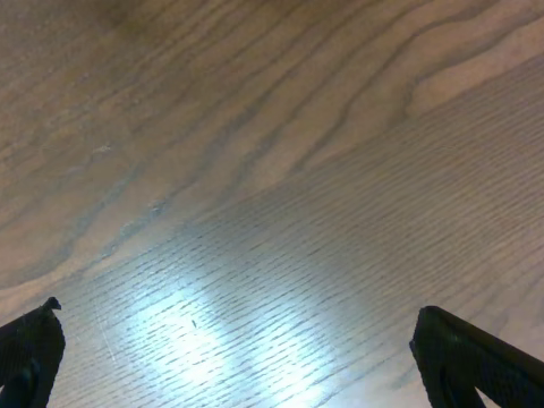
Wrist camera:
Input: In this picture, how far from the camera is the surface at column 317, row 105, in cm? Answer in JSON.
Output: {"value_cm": 21.8}
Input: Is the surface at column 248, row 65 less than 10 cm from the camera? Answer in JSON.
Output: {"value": false}
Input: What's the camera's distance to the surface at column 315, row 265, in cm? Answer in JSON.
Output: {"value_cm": 24.3}
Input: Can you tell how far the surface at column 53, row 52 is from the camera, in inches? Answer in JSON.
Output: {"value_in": 7.4}
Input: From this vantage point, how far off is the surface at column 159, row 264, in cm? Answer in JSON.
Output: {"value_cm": 22.7}
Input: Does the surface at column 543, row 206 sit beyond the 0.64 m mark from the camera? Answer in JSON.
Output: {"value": false}
